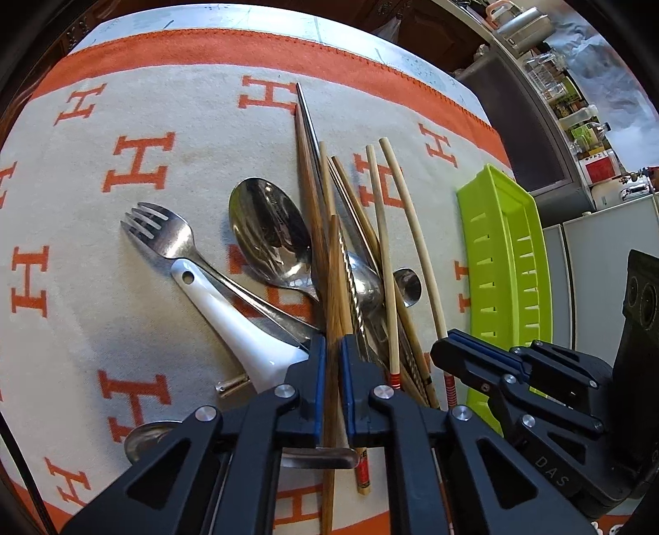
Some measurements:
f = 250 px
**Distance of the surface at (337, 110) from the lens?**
approx. 17.4 cm

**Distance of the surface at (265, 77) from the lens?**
approx. 15.4 cm

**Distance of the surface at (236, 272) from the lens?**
approx. 13.0 cm

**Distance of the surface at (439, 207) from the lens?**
approx. 20.0 cm

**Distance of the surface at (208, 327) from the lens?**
approx. 12.0 cm

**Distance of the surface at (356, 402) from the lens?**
approx. 7.5 cm

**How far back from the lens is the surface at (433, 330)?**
approx. 17.8 cm

